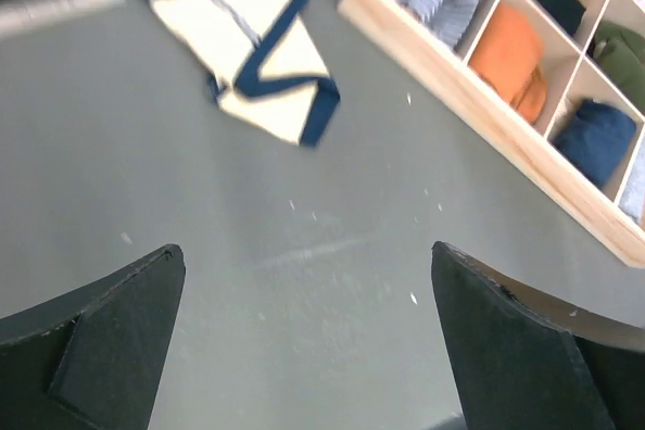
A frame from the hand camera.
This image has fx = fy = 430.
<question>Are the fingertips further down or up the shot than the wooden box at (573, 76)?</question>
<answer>down</answer>
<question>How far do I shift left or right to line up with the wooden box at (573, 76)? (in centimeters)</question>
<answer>26.2 cm right</answer>
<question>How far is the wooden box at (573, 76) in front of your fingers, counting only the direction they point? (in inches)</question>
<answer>11.0 in</answer>
